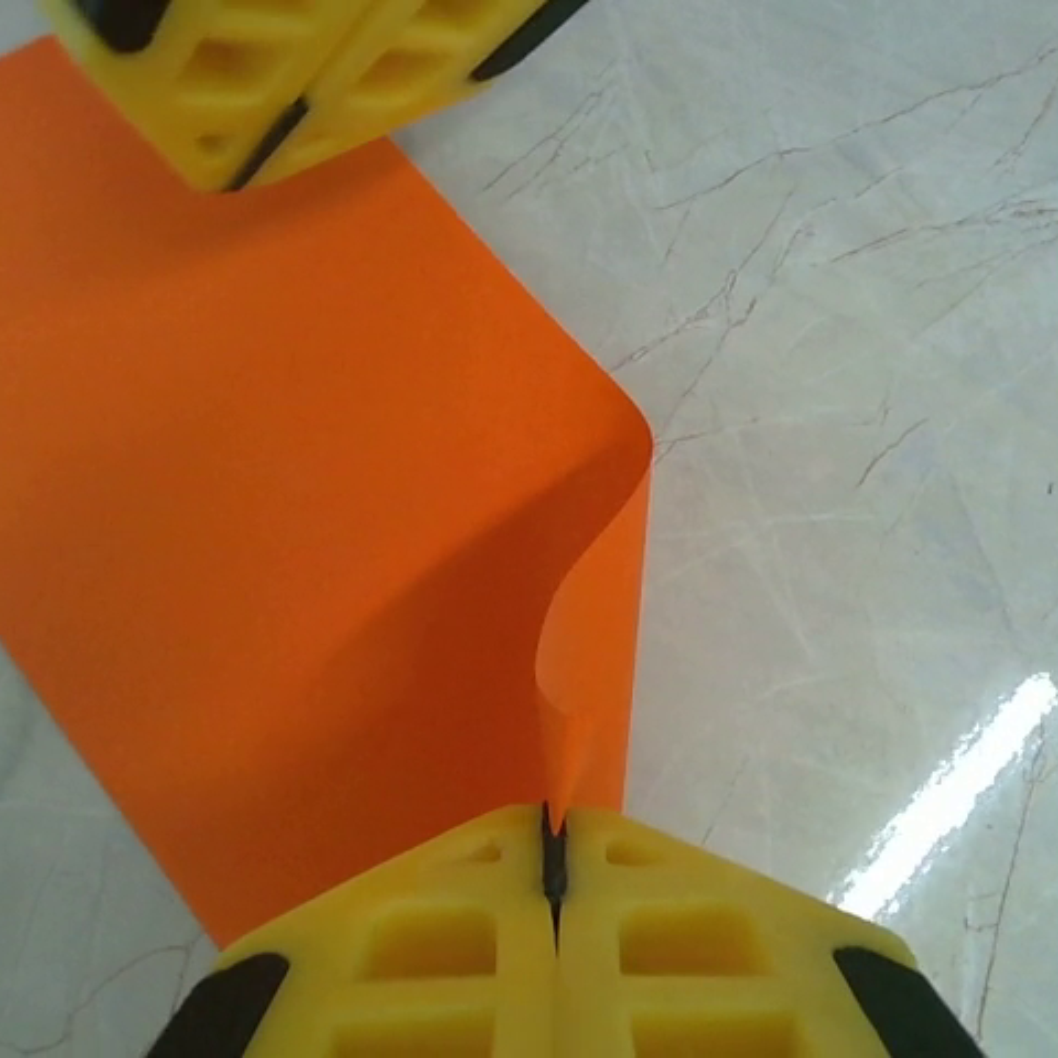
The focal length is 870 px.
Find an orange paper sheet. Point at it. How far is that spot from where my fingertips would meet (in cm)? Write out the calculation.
Where the fingertips would meet: at (557, 859), depth: about 9.3 cm
Orange paper sheet: at (270, 474), depth: about 13.9 cm
Forward = object depth - fingertip depth = 13.9 - 9.3 = 4.6 cm
Right of the fingertips: about -4.6 cm
Down from the fingertips: about -4.4 cm
Total distance = sqrt(forward^2 + right^2 + down^2) = sqrt(4.6^2 + (-4.6)^2 + (-4.4)^2) = 7.9 cm
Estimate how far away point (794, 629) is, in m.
0.141
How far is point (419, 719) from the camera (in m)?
0.132
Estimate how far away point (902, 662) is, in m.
0.141
